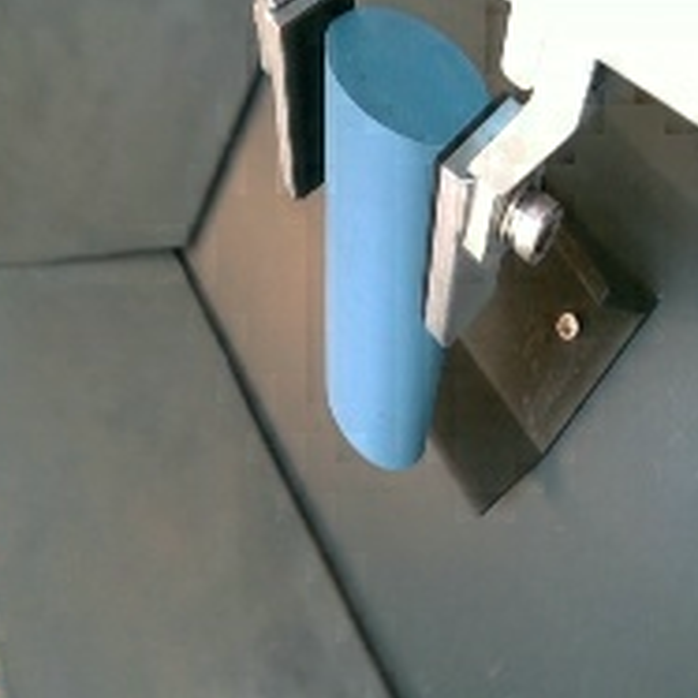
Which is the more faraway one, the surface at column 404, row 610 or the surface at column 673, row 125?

surface at column 404, row 610

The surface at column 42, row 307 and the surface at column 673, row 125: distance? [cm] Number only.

46.5

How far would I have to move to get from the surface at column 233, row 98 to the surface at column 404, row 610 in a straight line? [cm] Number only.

29.8

